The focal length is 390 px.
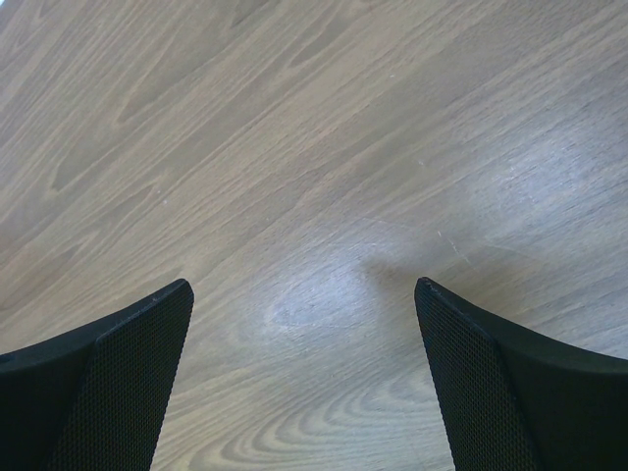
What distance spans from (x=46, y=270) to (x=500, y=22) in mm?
424

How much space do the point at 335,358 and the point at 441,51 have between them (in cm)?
18.5

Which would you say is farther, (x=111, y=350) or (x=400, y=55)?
(x=400, y=55)

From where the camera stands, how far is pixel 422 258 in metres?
0.21

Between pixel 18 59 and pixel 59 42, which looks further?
pixel 18 59

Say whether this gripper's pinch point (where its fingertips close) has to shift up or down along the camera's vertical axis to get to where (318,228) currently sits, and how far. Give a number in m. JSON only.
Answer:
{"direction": "up", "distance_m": 0.025}

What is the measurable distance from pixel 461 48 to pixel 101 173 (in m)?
0.30

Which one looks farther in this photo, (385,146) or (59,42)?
(59,42)

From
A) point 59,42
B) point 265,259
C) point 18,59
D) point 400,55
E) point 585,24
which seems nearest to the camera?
point 585,24

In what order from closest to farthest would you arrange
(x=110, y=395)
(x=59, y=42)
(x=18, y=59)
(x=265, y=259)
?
(x=110, y=395), (x=265, y=259), (x=59, y=42), (x=18, y=59)

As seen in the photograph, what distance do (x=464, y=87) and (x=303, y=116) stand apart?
0.10 meters

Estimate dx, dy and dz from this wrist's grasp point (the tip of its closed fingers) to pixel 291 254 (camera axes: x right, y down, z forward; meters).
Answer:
(-0.010, -0.009, 0.098)

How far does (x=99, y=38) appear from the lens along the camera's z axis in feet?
1.13

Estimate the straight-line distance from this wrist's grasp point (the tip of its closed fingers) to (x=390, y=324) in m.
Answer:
0.09

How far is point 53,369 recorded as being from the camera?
7.2 centimetres

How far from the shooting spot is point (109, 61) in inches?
13.30

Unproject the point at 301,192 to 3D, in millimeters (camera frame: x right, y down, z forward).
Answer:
(-10, -28, 246)

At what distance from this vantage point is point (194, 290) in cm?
28.4

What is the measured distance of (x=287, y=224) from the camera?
9.83 inches

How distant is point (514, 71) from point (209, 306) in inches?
9.35

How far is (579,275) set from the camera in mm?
177

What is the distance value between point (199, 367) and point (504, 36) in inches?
11.07

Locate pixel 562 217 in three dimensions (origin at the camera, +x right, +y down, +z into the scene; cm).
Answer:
(11.7, -1.0, 18.1)

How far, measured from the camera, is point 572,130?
0.591 feet

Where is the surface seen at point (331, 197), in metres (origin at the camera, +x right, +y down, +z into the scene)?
(0.009, -0.024, 0.236)

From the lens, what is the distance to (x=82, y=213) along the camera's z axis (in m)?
0.35

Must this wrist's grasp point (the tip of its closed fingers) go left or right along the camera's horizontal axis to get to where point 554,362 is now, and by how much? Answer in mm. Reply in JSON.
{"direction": "right", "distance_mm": 49}
